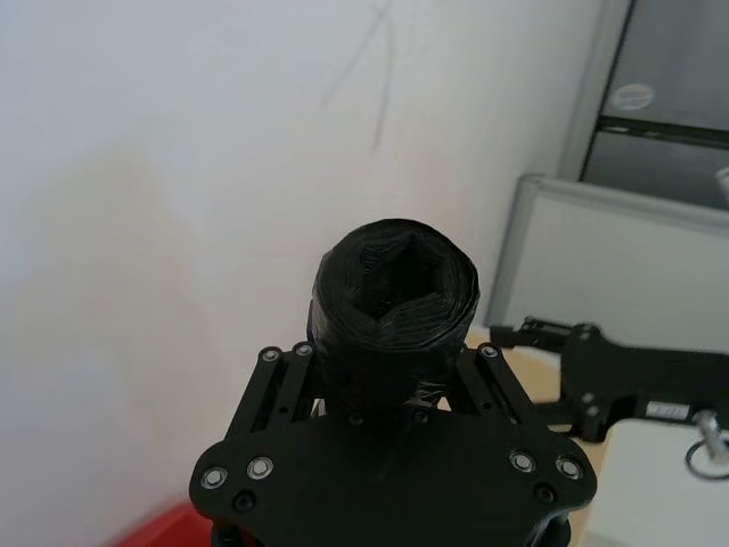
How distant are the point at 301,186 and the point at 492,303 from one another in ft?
2.07

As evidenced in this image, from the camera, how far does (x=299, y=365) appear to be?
0.14 meters

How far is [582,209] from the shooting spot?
2.429 feet

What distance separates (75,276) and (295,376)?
0.492ft

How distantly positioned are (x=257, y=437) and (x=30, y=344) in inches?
6.83

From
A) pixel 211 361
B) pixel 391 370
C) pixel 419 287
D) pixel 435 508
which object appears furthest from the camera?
pixel 211 361

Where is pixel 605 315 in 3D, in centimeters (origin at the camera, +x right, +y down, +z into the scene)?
(42.7, 7.0, 78.7)

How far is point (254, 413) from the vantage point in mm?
127

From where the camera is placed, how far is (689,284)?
71.1cm

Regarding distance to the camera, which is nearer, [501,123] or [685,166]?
[501,123]

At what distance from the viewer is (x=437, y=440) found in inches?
4.19

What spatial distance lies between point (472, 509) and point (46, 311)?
21.9 cm

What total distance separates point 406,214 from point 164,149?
289 mm

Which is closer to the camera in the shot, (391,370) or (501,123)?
(391,370)

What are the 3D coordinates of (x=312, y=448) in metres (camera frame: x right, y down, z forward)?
(-0.012, 0.041, 0.105)

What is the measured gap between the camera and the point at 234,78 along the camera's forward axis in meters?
0.25

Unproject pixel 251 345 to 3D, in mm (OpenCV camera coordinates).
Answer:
(-88, 55, 351)

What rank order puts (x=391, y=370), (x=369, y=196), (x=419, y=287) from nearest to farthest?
(x=391, y=370) → (x=419, y=287) → (x=369, y=196)

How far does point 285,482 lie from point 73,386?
0.660 ft

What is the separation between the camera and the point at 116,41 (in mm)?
200

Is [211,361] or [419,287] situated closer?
[419,287]

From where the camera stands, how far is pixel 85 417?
0.25 metres

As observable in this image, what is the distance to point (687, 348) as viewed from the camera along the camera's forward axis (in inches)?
29.39
